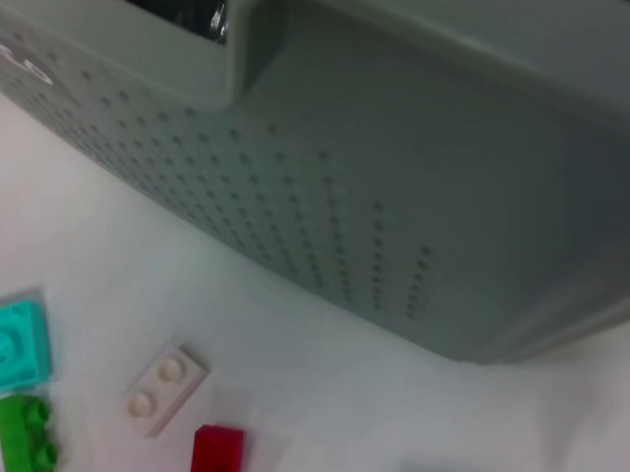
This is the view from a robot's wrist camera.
Looking through the camera, point (75, 305) is about 245 millimetres away.
Along the camera's viewing axis, point (89, 200) is 260 millimetres out.
The estimated depth of point (164, 391) from the camera is 224 millimetres.
The distance between the lens and point (129, 207) is 258 millimetres.
The camera's distance to point (185, 432) comes out to 225 millimetres.
A string stretched from point (129, 207) to point (130, 226) would measure 9 millimetres.
Of point (513, 310) and point (130, 226), the more remote from the camera is point (130, 226).
